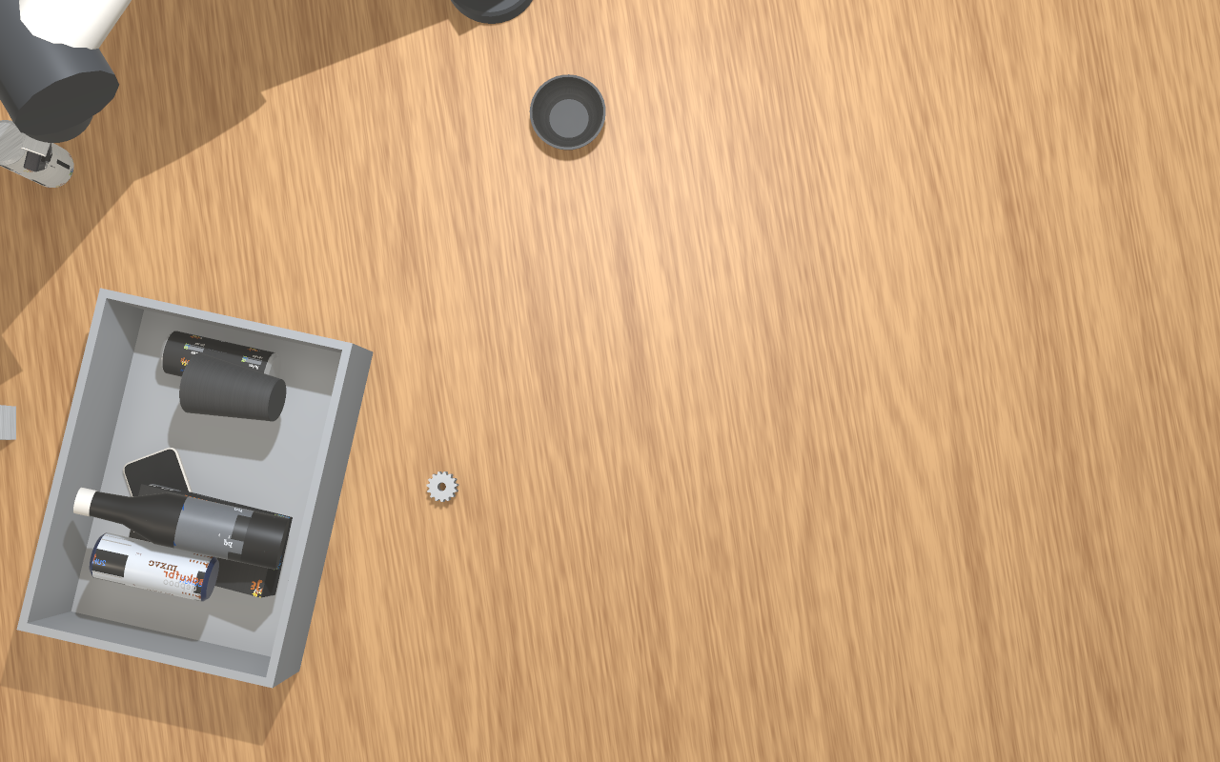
In the real scene, the bottle at (193, 525) and the gear at (437, 484) are separated by 0.3 meters, point to point.
The spot at (62, 491) sits 1.5 meters from the camera.
Of the spot at (56, 109) and the cup at (230, 391), nearest the camera position is the spot at (56, 109).
The distance from the camera to the spot at (105, 498) comes out to 1.5 meters.
The gear at (437, 484) sits 1.6 meters from the camera.
The Euclidean distance from the spot at (62, 491) to the cup at (230, 391) measures 0.2 meters.
